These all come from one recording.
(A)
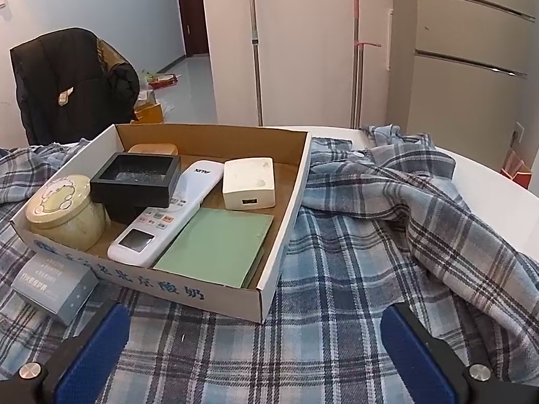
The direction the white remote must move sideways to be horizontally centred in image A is right.
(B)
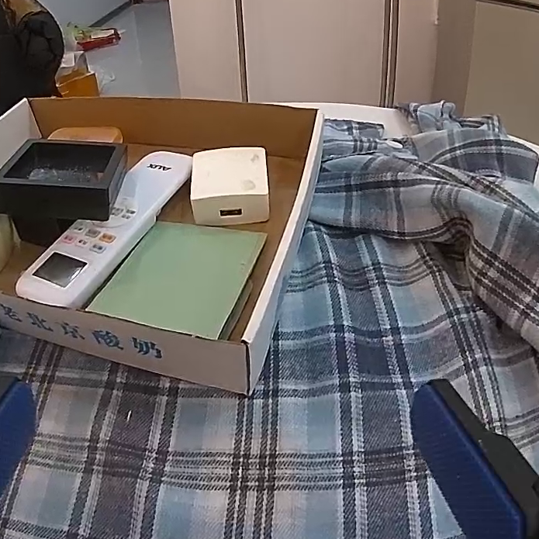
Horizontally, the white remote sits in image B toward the left.
